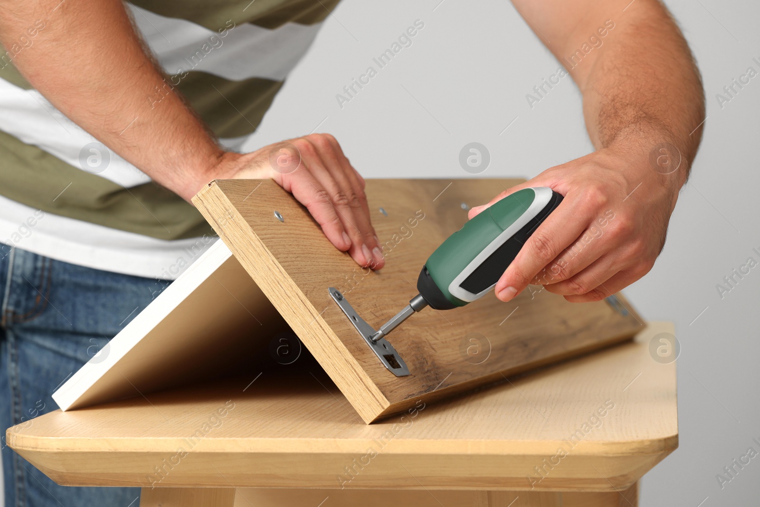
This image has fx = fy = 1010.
- camera to the wooden panel edge at (286,310) distance pls
Use cm.
- About 75.6 centimeters
- Checking: how far is the table top from my camera right now? Use cm.
- About 68.4 centimeters
